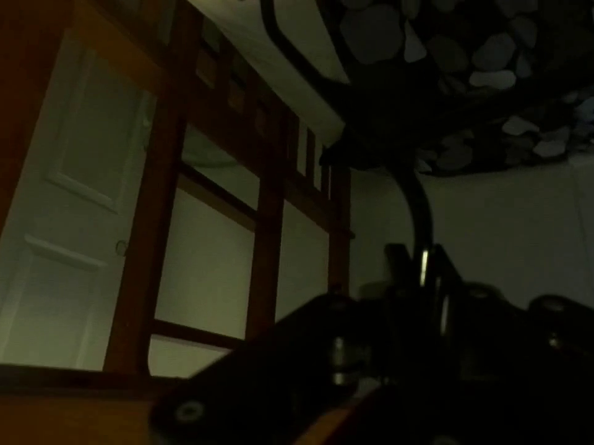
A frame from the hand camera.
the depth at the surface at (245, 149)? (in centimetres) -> 101.7cm
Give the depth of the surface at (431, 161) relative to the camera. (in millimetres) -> 1208mm
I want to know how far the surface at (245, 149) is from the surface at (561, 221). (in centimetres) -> 86.9cm
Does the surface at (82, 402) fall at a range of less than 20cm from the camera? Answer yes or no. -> no
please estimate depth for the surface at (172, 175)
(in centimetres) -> 81.0cm
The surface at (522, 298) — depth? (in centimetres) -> 118.2cm
